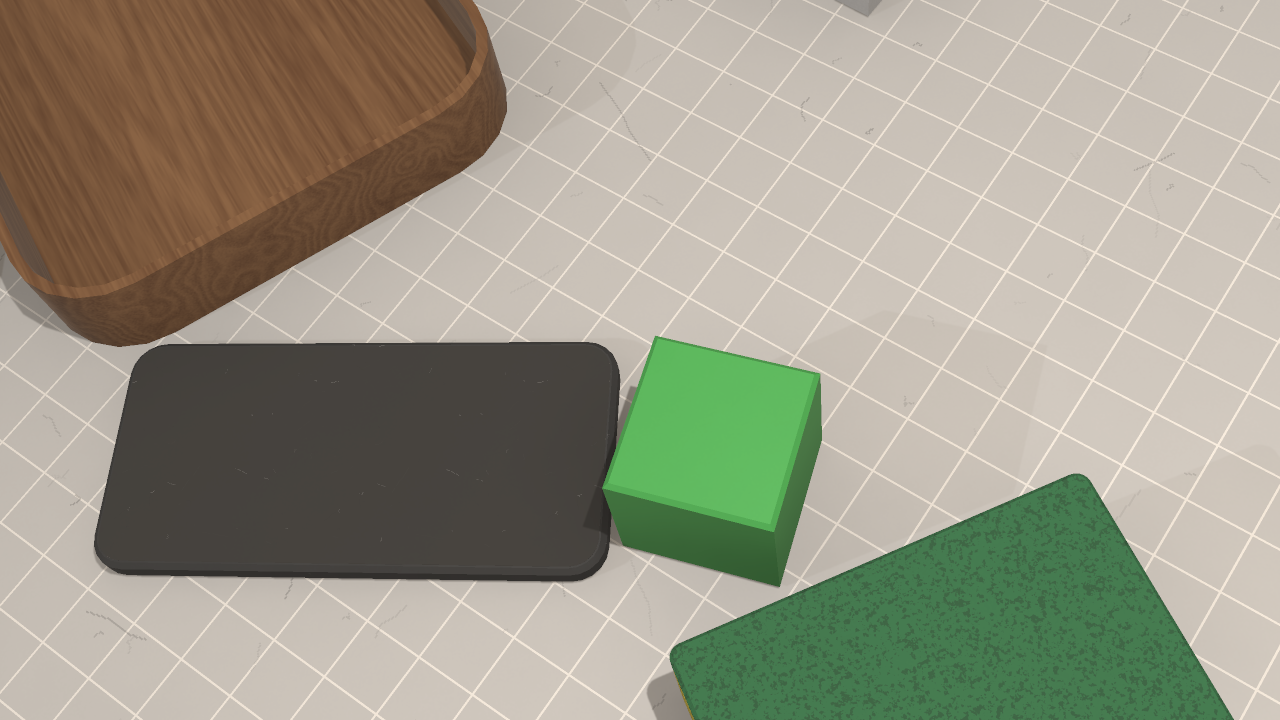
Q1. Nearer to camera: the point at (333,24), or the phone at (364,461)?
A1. the phone at (364,461)

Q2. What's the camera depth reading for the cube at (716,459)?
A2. 381 millimetres

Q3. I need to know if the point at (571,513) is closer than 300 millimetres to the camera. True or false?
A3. false

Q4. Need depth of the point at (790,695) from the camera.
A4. 360 millimetres

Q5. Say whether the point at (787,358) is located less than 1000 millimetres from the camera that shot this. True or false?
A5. true

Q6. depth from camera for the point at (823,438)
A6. 428 millimetres

